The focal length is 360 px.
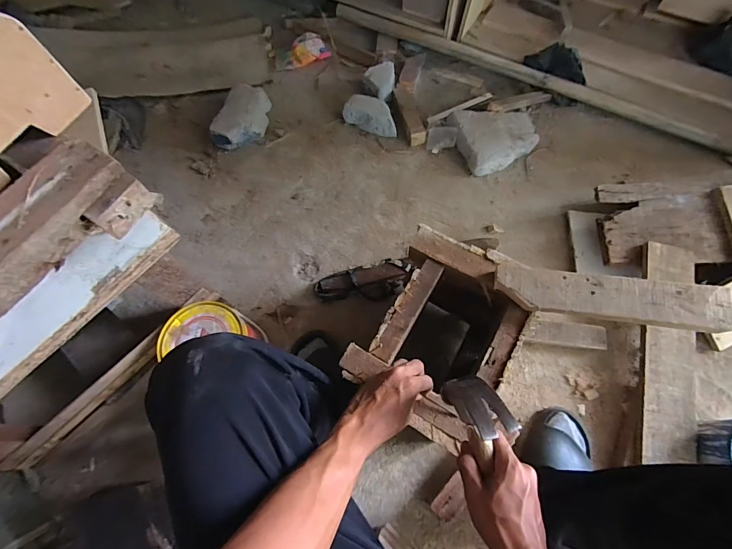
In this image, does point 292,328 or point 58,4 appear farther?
point 58,4

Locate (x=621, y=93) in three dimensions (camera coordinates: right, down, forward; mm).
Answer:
(696, -494, 992)

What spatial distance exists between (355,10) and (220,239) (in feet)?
2.783

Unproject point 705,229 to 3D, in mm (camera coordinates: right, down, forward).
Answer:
(748, -100, 801)

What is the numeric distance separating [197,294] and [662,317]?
2.413 feet

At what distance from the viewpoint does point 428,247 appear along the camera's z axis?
1.902ft

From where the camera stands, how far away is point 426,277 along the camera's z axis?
0.567 m

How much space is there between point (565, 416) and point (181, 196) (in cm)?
101.1

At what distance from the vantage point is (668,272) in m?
0.765

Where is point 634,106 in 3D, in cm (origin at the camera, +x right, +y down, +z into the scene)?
(73.2, -45.9, 99.1)

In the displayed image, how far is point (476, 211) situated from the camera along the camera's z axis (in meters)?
0.927

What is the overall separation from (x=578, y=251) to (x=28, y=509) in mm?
1223

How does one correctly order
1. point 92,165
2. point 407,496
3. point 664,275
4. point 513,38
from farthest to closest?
point 513,38, point 664,275, point 407,496, point 92,165

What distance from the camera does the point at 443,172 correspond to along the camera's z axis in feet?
3.208

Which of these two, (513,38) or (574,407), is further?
(513,38)

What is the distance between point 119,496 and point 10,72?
67.5 cm

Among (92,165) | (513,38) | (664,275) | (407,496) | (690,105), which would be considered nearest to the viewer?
(92,165)

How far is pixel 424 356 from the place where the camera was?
0.791 m

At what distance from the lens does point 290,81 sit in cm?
110.9

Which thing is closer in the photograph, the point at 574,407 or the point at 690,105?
the point at 574,407

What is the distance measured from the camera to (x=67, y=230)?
0.330m

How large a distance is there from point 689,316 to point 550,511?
0.336 meters

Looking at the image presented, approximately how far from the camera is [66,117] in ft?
1.245
